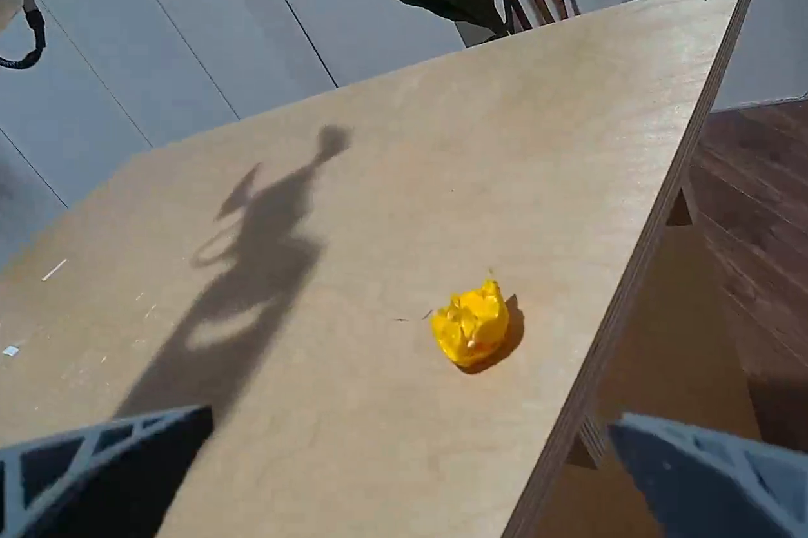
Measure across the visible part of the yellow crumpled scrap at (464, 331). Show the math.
Physical size ≈ 3.6 cm
Opposite edges: (438, 346), (509, 308)
Size in pixels = √((509 − 438)² + (346 − 308)²) = 81 px
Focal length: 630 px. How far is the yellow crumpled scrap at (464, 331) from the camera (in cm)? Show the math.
Distance from the camera = focal length × physical size ÷ size in pixels = 630 × 3.6 ÷ 81 = 28.0 cm
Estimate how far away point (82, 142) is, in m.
2.173
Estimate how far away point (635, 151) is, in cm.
36.1
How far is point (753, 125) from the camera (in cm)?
159.8
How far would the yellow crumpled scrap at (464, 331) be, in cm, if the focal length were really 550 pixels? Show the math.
Distance from the camera = focal length × physical size ÷ size in pixels = 550 × 3.6 ÷ 81 = 24.4 cm
